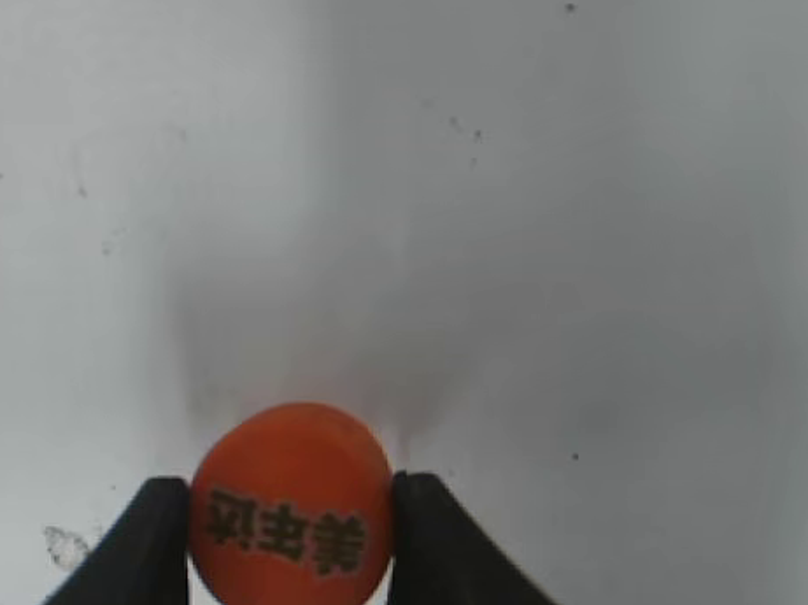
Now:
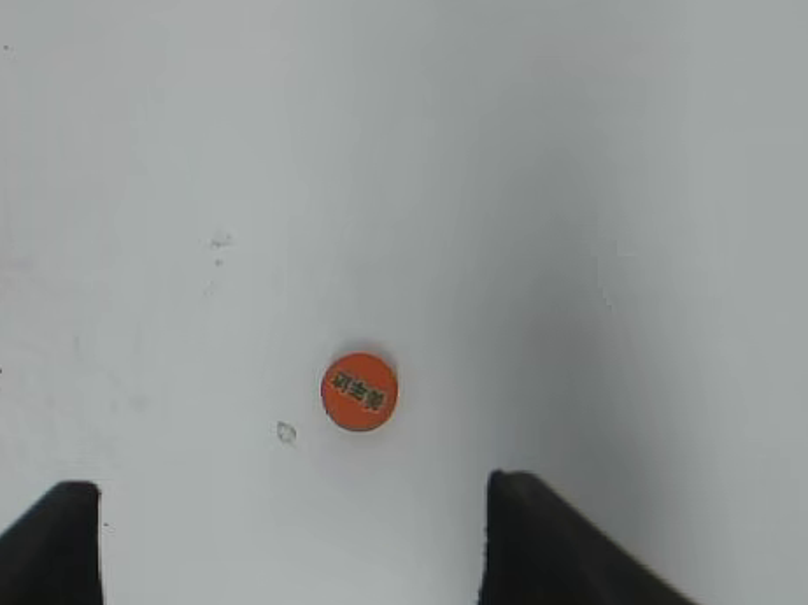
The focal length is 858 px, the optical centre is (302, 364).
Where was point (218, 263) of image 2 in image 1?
out of view
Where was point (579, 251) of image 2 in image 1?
[789, 64]
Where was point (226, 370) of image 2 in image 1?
out of view
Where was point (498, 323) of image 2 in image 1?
[562, 275]
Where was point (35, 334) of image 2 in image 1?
out of view
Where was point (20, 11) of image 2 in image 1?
out of view
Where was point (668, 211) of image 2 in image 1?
out of view
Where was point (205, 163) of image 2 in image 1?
out of view
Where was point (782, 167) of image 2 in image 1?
out of view
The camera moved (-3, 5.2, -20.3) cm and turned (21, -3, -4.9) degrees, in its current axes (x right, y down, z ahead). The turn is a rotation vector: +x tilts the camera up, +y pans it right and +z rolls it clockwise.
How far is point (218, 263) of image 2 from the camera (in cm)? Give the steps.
Same point in image 1: out of view, so can't triangulate
Depth ~ 34.3 cm
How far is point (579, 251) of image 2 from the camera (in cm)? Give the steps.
Same point in image 1: (789, 64)
Lens distortion: small
With the camera's turn undone = (789, 64) rotated by (-21, 3, 4.9) degrees = (835, 429)
Shift in x = 835 - 579 = 256 px
Pixels from centre = 835 - 302 = 533 px
Depth = (focal length * move right - pixels from centre * move ahead) / shift = (858 * (-3) - 533 * (-20.3)) / 256 = (-2574 - (-10819.9)) / 256 = 8245.9 / 256 = 32.2 cm
